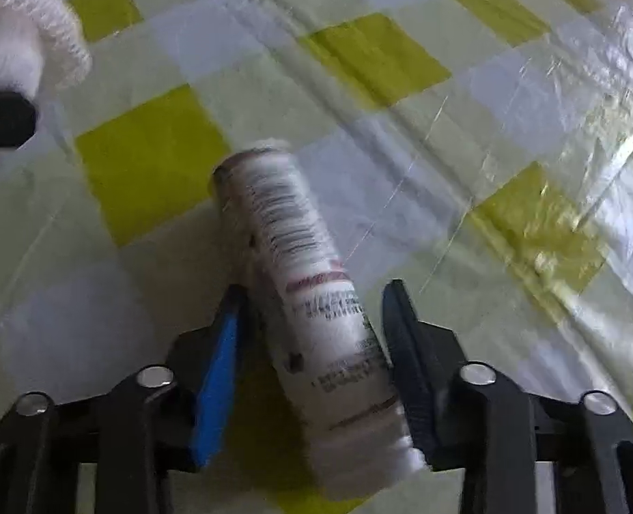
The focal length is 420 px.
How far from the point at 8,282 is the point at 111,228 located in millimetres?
45

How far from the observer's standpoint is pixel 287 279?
9.8 centimetres

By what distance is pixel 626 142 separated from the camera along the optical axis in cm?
17.5

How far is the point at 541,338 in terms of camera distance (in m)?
0.131

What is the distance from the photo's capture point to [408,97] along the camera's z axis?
0.166 metres

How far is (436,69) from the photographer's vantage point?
0.175 metres

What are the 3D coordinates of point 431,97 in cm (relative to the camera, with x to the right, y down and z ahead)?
(5.0, -6.8, 16.8)

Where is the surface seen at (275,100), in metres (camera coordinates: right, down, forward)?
(-0.016, -0.061, 0.158)

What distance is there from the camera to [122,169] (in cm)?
13.9

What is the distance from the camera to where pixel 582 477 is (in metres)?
0.056

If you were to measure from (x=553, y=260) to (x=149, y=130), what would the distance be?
0.163 m

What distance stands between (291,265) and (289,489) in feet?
0.216

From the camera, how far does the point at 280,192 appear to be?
0.109m

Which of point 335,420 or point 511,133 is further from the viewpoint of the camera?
point 511,133

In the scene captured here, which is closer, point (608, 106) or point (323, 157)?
point (323, 157)

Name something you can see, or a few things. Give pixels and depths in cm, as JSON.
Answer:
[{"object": "white printed bottle", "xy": [302, 295], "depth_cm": 9.6}]

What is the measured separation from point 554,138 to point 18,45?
0.206 m
